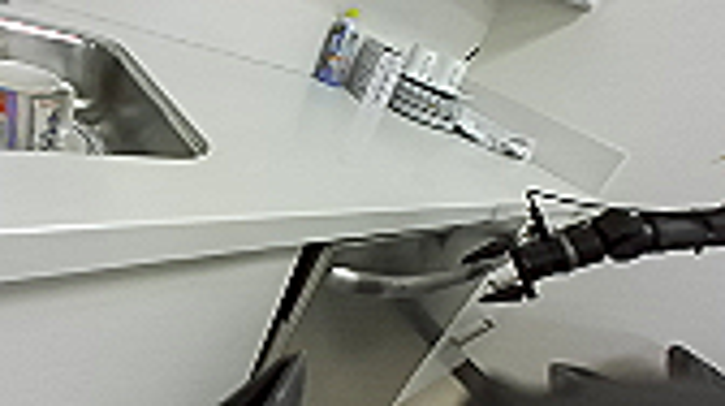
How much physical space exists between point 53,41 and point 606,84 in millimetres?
1386

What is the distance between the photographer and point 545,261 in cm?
64.6

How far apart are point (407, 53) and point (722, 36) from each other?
85.2cm

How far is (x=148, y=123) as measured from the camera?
521 millimetres

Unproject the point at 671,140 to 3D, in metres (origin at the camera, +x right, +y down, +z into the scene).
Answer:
(0.880, -0.179, 1.115)

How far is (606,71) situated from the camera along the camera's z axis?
4.005 ft

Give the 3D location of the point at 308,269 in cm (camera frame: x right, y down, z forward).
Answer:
(-6.5, 8.1, 47.3)

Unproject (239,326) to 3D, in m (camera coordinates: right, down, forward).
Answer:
(-0.146, 0.146, 0.464)

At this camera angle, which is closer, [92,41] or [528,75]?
[92,41]

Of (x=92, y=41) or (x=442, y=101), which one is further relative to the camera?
(x=442, y=101)

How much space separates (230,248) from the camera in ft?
1.162

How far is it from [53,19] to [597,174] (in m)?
1.397

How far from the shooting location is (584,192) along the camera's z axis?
125.5 cm

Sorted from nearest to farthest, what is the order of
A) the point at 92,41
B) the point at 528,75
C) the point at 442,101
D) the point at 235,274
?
the point at 235,274 → the point at 92,41 → the point at 442,101 → the point at 528,75

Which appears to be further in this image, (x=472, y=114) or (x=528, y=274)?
(x=472, y=114)

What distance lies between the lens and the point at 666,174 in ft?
3.683

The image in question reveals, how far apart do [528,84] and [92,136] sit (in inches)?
51.59

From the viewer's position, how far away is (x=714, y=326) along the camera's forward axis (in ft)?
3.465

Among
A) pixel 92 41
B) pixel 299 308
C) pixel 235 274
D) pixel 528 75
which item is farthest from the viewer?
pixel 528 75

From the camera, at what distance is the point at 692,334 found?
1088mm

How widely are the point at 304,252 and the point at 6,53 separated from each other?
536mm

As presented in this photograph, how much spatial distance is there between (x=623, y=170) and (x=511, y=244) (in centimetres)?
78.0

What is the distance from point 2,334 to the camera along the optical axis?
0.960 ft
